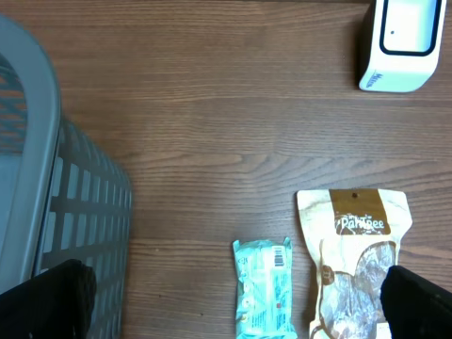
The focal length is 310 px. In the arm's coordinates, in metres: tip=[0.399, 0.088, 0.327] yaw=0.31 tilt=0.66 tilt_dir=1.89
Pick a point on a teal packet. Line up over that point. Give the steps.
Teal packet: at (263, 257)
Where the gripper would land: (235, 244)
Offset right in the picture ≈ 0.035 m
Offset up in the picture ≈ -0.015 m
Picture right, in the arm's axes = (cos(yaw), sin(yaw)) = (cos(0.31), sin(0.31)) = (0.952, 0.305)
Picture up, in the arm's axes = (-sin(yaw), cos(yaw)) = (-0.305, 0.952)
Move = offset right × picture right + offset up × picture up = 0.035 × (0.952, 0.305) + (-0.015) × (-0.305, 0.952) = (0.038, -0.004) m
New position = tip + move = (0.399, 0.088) + (0.038, -0.004) = (0.437, 0.084) m
Distance to move = √(0.038² + (-0.004)²) = 0.038 m
Lined up already (within 0.02 m)? 0.038 ≥ 0.02, so no
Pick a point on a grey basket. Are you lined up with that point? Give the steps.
Grey basket: at (32, 193)
Where the gripper would land: (235, 244)
Offset right in the picture ≈ -0.102 m
Offset up in the picture ≈ 0.033 m
Picture right, in the arm's axes = (cos(yaw), sin(yaw)) = (cos(0.31), sin(0.31)) = (0.952, 0.305)
Picture up, in the arm's axes = (-sin(yaw), cos(yaw)) = (-0.305, 0.952)
Move = offset right × picture right + offset up × picture up = -0.102 × (0.952, 0.305) + 0.033 × (-0.305, 0.952) = (-0.107, 0.000) m
New position = tip + move = (0.399, 0.088) + (-0.107, 0.000) = (0.292, 0.088) m
Distance to move = √((-0.107)² + 0.000²) = 0.107 m
Lined up (within 0.02 m)? 0.107 ≥ 0.02, so no
